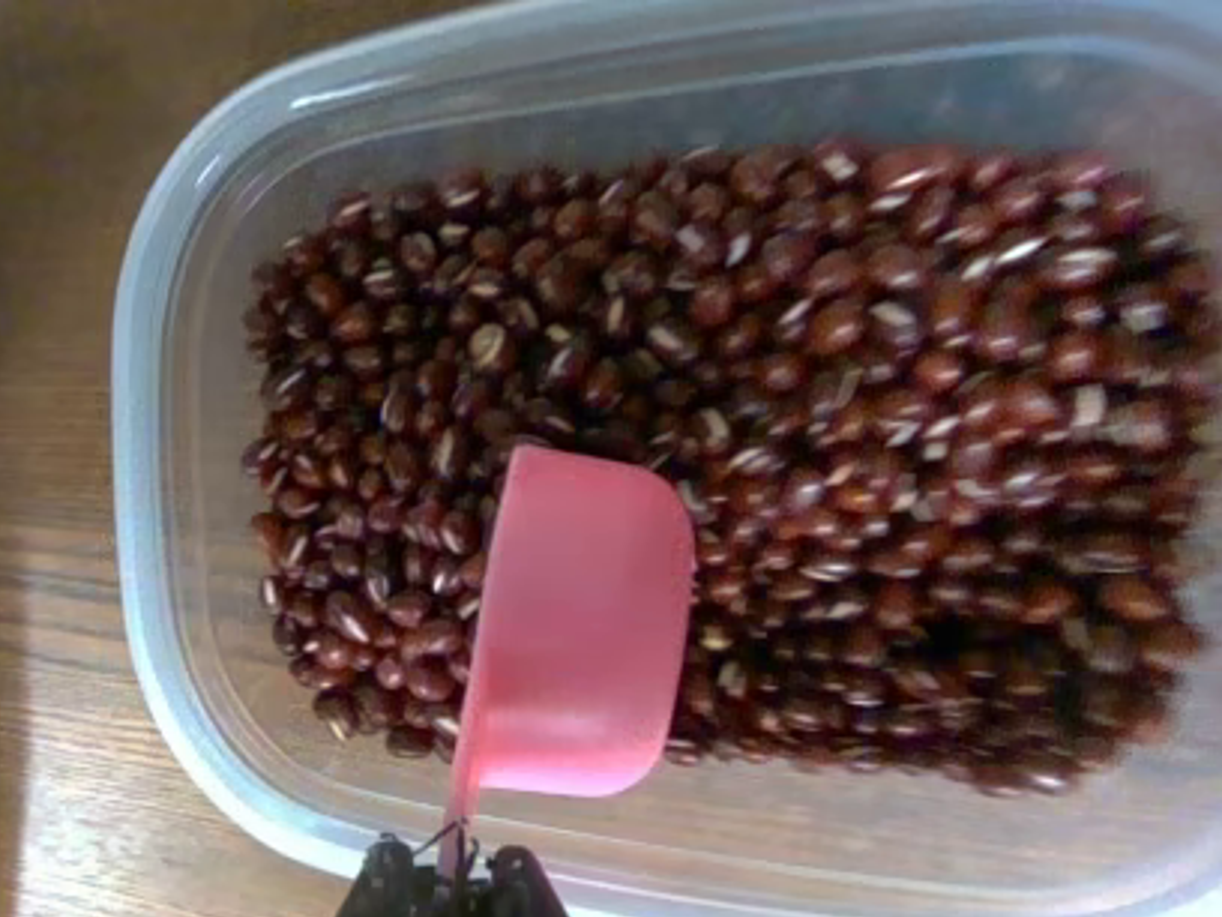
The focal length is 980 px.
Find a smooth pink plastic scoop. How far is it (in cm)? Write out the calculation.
Location: (588, 555)
Edges: (478, 632), (682, 666)
Apparent size = √((682 − 478)² + (666 − 632)²) = 207 px
Actual size ≈ 2.5 cm
Depth = focal length × actual size ÷ apparent size = 980 × 2.5 ÷ 207 = 11.8 cm
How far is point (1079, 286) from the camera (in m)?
0.124
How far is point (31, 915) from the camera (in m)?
0.274
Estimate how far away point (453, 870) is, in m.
0.084
